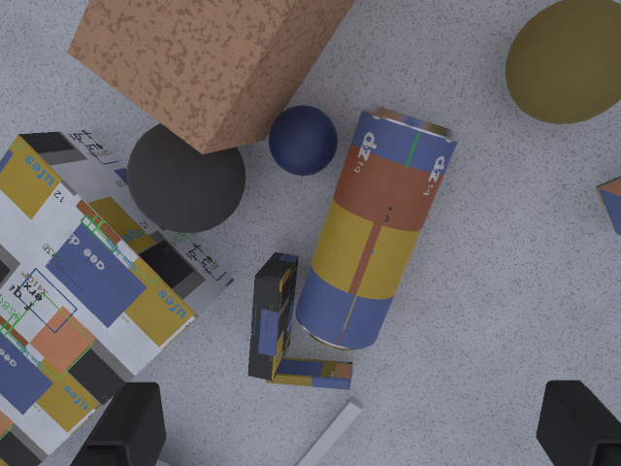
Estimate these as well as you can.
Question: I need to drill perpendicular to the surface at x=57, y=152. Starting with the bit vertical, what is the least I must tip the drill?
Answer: 90 degrees.

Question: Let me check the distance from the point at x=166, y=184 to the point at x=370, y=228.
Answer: 10.7cm.

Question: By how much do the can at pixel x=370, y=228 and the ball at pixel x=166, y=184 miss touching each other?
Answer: 5.1cm.

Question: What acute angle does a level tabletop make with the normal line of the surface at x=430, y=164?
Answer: 53 degrees.

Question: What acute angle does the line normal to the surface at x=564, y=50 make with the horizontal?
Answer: 67 degrees.

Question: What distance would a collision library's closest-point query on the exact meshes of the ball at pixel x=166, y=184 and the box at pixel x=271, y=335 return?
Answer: 3.6cm.

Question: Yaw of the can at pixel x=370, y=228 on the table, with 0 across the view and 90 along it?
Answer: 73 degrees.

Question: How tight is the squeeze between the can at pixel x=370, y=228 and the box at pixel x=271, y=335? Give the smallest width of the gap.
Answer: 0.7cm.

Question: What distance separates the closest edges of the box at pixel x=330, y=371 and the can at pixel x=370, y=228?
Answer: 3.4cm.

